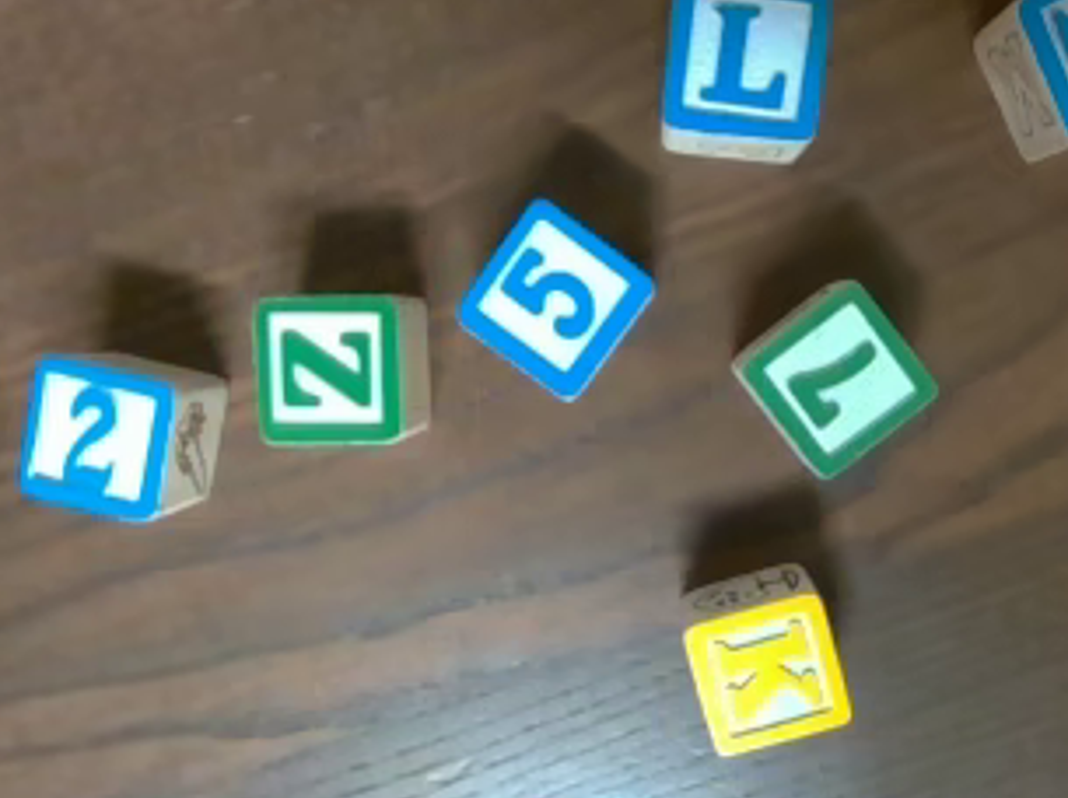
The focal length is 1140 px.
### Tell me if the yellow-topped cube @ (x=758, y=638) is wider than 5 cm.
nope

